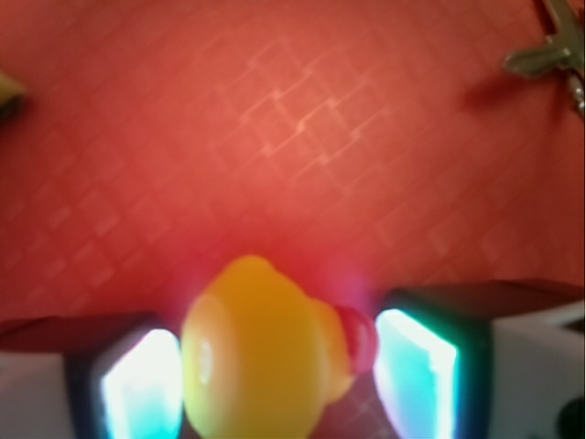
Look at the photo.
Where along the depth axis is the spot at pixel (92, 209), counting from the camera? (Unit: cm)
Depth: 6.2 cm.
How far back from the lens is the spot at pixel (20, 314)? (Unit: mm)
64 mm.
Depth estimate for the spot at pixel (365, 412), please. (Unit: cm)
It's about 6.5 cm away.
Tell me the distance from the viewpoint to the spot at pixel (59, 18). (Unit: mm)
It's 61 mm away.
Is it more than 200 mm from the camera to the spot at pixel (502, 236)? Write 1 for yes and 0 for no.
0
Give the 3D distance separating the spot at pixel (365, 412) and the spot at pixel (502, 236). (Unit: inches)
Best guess: 1.9 in.
